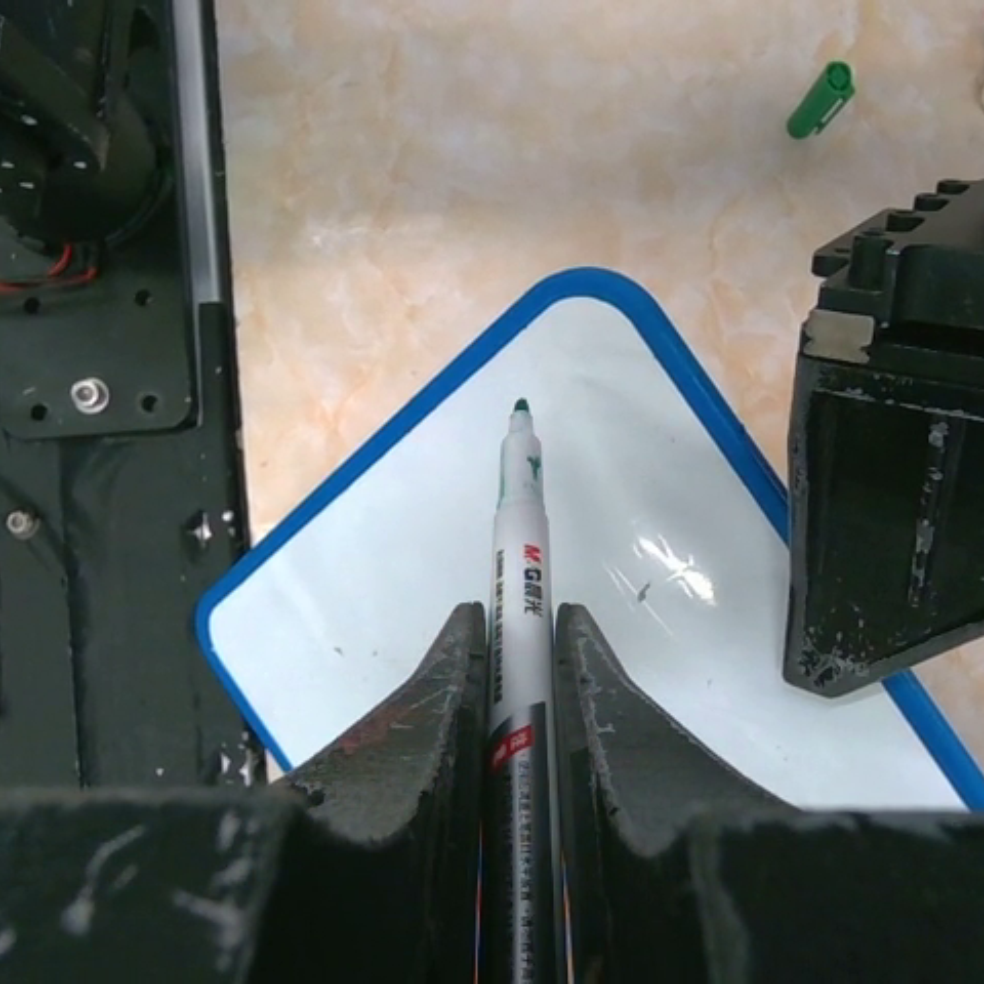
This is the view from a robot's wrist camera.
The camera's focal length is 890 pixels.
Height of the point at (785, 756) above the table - 13.7 cm
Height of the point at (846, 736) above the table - 14.8 cm
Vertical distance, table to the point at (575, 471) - 13.2 cm
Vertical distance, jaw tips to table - 19.6 cm
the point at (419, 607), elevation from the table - 8.5 cm
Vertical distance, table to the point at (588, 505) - 13.1 cm
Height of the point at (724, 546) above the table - 14.8 cm
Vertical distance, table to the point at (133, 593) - 0.0 cm
